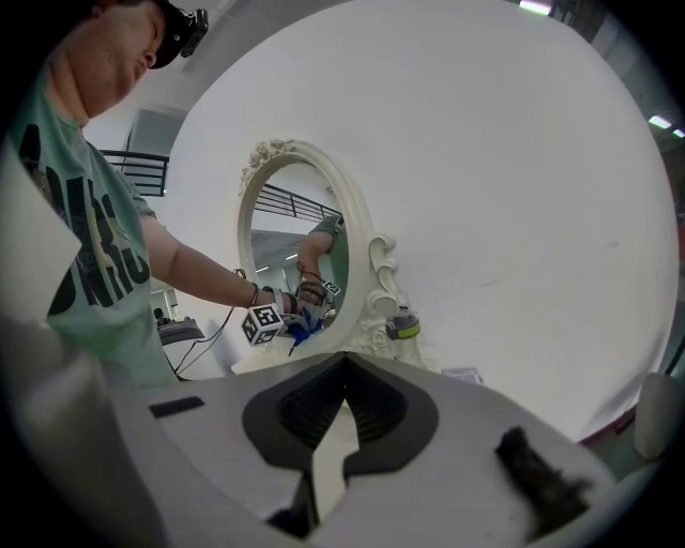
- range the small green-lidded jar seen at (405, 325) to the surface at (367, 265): 0.148 m
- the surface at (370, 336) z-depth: 0.360 m
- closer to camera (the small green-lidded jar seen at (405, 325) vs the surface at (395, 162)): The small green-lidded jar seen at (405, 325)
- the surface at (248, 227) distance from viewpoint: 0.553 m
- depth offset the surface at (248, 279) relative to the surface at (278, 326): 0.205 m
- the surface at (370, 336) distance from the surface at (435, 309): 0.154 m
